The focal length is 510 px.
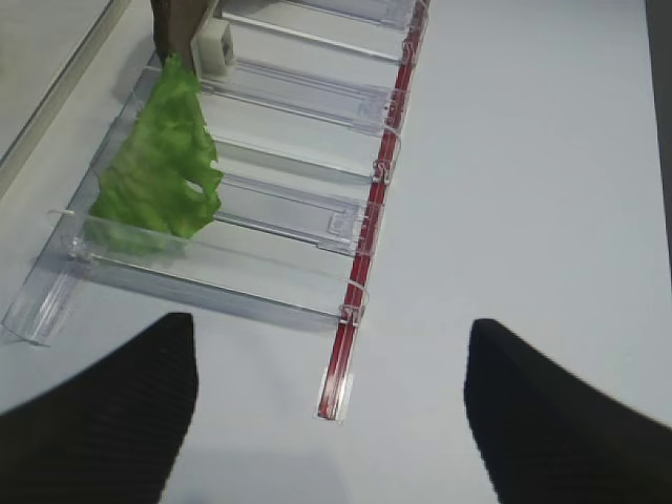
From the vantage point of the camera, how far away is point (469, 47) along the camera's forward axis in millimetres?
429

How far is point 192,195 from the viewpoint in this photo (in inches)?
10.81

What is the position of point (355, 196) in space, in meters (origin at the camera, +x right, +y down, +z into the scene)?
(0.011, -0.027, 0.349)

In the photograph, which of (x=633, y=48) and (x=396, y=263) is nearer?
(x=396, y=263)

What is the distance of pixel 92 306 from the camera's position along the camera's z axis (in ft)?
0.972

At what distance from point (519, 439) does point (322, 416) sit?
200mm

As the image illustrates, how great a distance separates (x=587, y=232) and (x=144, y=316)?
0.293m

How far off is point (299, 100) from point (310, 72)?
0.029 metres

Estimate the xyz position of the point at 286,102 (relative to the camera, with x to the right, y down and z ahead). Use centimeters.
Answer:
(-3.9, -10.0, 38.3)

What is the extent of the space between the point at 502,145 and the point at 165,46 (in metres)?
0.243

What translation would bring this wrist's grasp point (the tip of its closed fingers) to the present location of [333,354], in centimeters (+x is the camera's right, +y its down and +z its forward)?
(-0.3, 4.3, 17.4)

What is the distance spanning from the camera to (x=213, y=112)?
37.1 centimetres

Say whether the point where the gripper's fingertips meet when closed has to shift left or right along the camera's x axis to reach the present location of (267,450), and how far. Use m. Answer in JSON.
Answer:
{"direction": "left", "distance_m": 0.037}

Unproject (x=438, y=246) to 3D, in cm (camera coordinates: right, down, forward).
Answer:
(6.6, 0.7, 33.8)

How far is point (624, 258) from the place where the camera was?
34.8cm

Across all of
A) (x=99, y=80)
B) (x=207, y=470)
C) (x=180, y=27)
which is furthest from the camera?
(x=99, y=80)

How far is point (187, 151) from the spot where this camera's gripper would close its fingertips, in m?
0.174

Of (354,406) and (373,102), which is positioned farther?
(373,102)

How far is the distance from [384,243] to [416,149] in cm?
8.2

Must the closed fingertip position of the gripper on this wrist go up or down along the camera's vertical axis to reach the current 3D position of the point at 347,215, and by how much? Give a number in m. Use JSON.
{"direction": "up", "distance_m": 0.039}

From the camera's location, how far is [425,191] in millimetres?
357

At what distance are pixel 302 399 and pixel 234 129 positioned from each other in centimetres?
19.3

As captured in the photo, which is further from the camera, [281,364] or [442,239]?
[442,239]

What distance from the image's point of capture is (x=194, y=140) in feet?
0.852

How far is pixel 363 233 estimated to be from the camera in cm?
33.6

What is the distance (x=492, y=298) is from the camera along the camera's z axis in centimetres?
32.4

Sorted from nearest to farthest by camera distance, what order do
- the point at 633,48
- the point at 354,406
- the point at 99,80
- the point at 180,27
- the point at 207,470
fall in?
1. the point at 207,470
2. the point at 354,406
3. the point at 180,27
4. the point at 99,80
5. the point at 633,48
